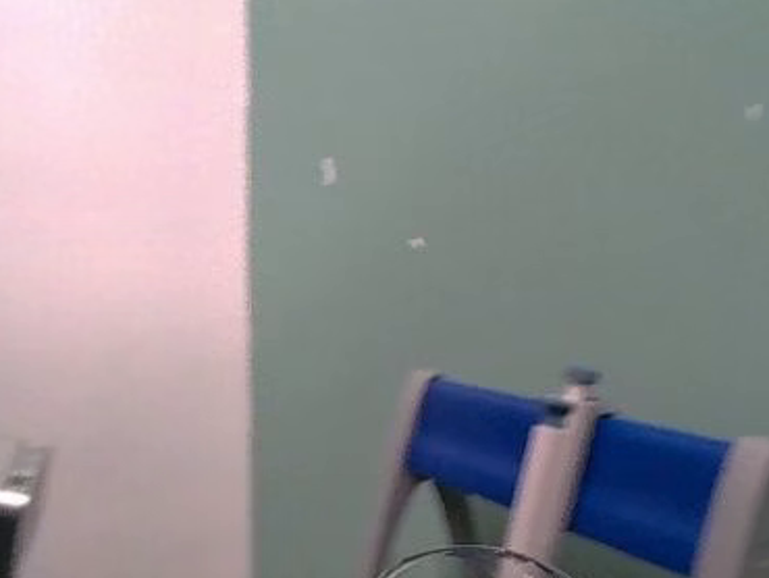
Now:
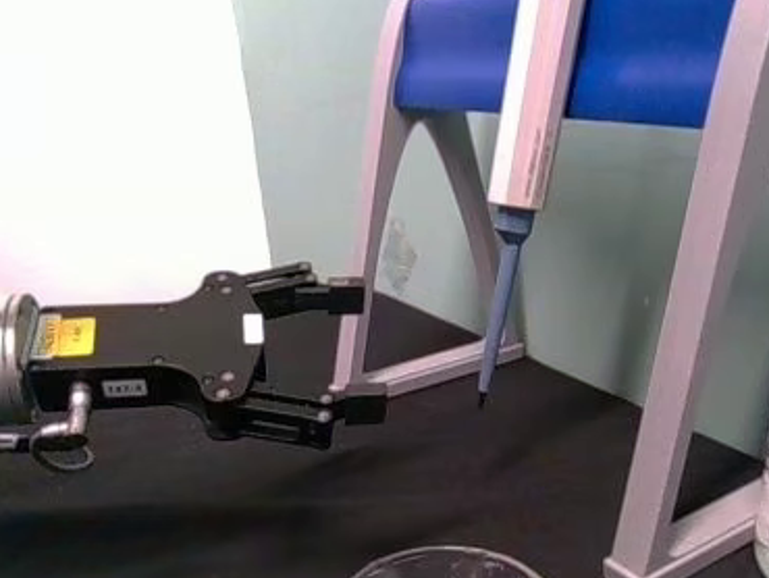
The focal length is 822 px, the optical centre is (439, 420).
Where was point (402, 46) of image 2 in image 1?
[418, 422]
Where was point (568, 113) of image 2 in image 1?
[571, 528]
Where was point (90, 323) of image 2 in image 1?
out of view
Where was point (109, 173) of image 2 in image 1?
[112, 448]
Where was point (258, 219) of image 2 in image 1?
[247, 496]
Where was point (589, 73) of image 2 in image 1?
[591, 500]
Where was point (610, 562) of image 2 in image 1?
out of view
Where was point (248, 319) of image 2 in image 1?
out of view
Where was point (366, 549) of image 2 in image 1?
out of view
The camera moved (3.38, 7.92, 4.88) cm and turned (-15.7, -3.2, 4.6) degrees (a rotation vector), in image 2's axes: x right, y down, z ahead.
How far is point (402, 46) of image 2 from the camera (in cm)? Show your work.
In image 1: (418, 422)
Lens distortion: small
Corrected for the turn = (418, 422) rotated by (15.7, 3.2, -4.6) degrees = (455, 191)
Parallax in y = 191 - 46 = 145 px
Pixels from centre = 191 - 420 = -229 px
Depth = (focal length · move down - pixels from centre · move ahead) / parallax = (822 · 7.92 - (-229) · 4.88) / 145 = (6510.24 - (-1117.52)) / 145 = 7627.76 / 145 = 52.6 cm
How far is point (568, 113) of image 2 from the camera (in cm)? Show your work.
In image 1: (571, 528)
Lens distortion: small
Corrected for the turn = (571, 528) rotated by (15.7, 3.2, -4.6) degrees = (619, 288)
Parallax in y = 288 - 113 = 175 px
Pixels from centre = 288 - 420 = -132 px
Depth = (focal length · move down - pixels from centre · move ahead) / parallax = (822 · 7.92 - (-132) · 4.88) / 175 = (6510.24 - (-644.16)) / 175 = 7154.4 / 175 = 40.9 cm
